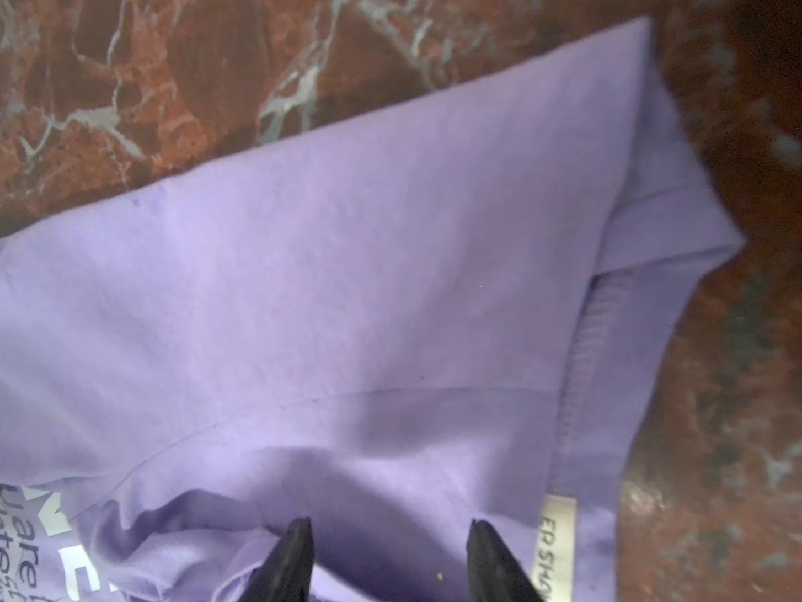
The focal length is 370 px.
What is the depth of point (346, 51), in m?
0.09
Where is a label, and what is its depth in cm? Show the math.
Location: (555, 550)
Endpoints: (533, 562), (573, 564)
Apparent size = √((573 − 533)² + (564 − 562)²) = 40 px
Physical size ≈ 1.0 cm
Distance from the camera = focal length × physical size / apparent size = 370 × 1.0 / 40 = 9.2 cm
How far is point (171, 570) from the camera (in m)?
0.13
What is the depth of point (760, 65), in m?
0.07
